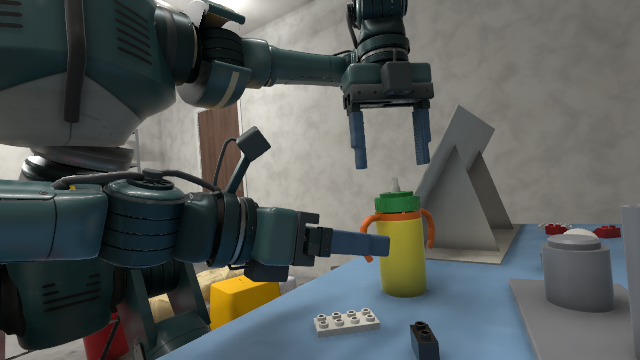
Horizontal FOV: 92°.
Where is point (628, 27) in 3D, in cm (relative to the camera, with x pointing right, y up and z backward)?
(176.9, 87.5, -177.6)

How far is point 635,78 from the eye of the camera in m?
1.766

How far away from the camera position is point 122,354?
182.3 centimetres

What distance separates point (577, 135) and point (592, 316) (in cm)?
215.8

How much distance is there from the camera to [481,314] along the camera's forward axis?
0.323 metres

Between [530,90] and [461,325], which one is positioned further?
[530,90]

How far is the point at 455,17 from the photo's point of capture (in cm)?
228.9

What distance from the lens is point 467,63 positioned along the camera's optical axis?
88.71 inches

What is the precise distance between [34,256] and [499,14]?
2677 mm

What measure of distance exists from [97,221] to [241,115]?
356.9 cm

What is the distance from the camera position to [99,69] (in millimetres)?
360

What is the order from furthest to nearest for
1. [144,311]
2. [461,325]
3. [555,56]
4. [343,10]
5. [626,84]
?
[343,10] > [555,56] > [626,84] > [144,311] > [461,325]

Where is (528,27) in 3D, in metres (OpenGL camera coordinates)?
(1.375, 1.005, -2.041)

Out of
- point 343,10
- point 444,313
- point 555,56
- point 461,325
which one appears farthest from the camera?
point 343,10

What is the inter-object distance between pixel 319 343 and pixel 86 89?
392 mm

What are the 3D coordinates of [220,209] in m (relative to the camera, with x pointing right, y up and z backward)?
(-0.085, -0.025, -0.265)

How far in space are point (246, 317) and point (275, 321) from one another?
4.1 centimetres

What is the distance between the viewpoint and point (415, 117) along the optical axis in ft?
1.390

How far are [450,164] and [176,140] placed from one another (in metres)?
4.460

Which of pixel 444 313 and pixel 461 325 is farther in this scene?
pixel 444 313

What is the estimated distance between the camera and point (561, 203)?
197.1 centimetres

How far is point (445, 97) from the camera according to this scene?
7.695 feet

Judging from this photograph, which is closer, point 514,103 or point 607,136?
point 607,136
